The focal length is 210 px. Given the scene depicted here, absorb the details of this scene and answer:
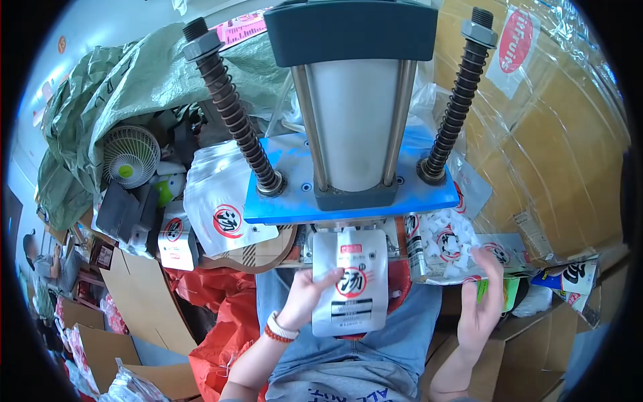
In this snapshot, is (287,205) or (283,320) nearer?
(287,205)

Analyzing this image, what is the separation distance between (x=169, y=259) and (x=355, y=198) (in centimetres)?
53.0

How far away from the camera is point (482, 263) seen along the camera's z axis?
6.45 inches

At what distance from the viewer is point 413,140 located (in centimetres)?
22.3

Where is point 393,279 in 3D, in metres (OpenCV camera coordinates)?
(0.238, 0.284, 0.635)

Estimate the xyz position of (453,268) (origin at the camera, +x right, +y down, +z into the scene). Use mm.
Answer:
(256, 141, 327)

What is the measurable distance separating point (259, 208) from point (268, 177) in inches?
1.37

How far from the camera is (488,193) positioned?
0.24m

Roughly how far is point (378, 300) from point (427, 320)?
0.839 ft

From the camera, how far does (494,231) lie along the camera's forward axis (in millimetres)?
253

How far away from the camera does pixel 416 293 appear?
0.48 m

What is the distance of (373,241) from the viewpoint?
1.093ft

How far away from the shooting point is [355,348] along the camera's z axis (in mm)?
419

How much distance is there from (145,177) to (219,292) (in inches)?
29.48

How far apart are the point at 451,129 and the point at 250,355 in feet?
1.44

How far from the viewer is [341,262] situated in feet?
1.08

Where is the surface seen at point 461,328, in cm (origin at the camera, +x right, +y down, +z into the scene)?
(16.1, 15.3, 16.1)

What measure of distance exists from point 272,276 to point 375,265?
11.31 inches

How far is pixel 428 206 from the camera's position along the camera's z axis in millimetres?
190

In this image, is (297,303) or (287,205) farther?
(297,303)
